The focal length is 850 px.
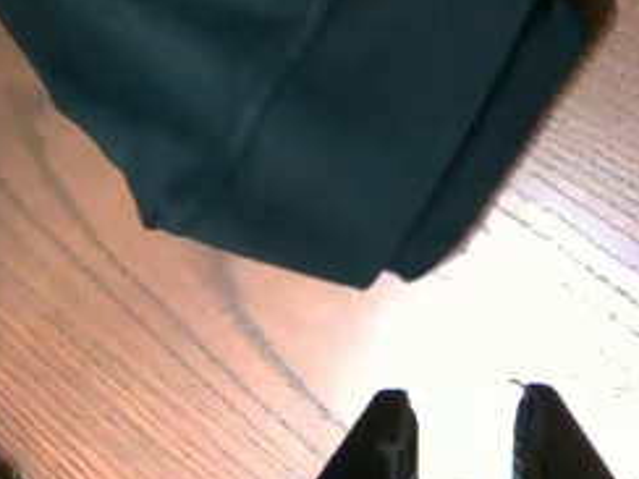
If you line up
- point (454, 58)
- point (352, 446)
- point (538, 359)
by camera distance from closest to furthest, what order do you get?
point (352, 446) → point (454, 58) → point (538, 359)

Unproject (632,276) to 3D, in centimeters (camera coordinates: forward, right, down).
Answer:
(25.4, 9.7, 1.2)

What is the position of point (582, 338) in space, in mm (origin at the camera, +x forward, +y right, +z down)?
(266, 84, 32)

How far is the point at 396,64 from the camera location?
0.842ft

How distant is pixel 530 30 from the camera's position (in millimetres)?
245

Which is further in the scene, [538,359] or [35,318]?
[35,318]

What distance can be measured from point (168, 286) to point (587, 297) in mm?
172

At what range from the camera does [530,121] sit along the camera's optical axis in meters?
0.262

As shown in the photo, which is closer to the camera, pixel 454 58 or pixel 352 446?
pixel 352 446

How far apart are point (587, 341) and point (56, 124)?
241 mm

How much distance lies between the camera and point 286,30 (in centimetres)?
26.4

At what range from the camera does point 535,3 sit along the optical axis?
0.239 metres

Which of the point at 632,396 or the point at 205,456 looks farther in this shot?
the point at 205,456

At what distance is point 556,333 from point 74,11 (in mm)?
194

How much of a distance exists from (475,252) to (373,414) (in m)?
0.201

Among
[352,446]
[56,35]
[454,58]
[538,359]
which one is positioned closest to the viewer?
[352,446]

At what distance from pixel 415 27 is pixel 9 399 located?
0.890 feet

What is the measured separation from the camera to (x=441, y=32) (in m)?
0.249

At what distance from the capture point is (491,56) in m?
0.246

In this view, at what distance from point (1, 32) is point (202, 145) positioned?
0.157m

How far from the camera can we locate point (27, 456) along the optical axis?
41.8 cm

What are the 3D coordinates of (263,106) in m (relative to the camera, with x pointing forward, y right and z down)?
(0.271, -0.017, -0.042)

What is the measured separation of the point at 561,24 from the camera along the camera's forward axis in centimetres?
24.4
